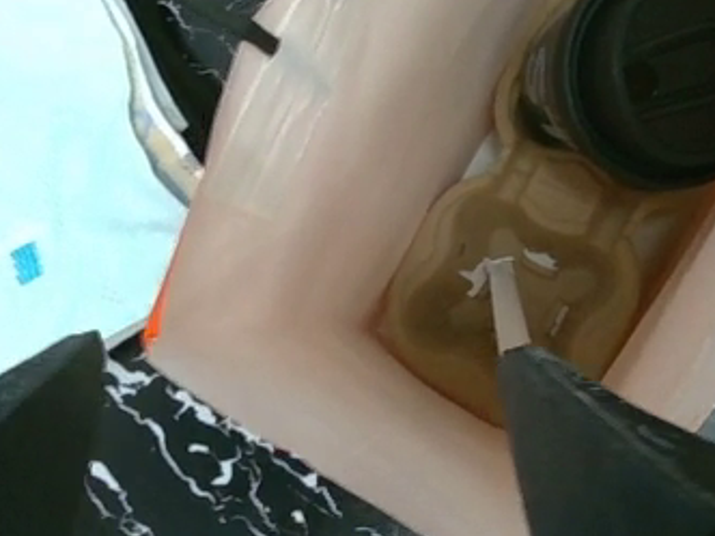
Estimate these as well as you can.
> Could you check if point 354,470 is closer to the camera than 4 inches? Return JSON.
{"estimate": false}
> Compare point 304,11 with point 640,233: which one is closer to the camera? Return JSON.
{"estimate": "point 304,11"}
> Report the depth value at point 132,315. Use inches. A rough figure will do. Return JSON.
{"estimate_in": 18}
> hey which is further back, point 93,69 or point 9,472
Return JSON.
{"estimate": "point 93,69"}
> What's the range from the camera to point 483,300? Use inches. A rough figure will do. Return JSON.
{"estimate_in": 16}
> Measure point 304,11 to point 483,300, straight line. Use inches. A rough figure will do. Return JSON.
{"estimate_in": 9}
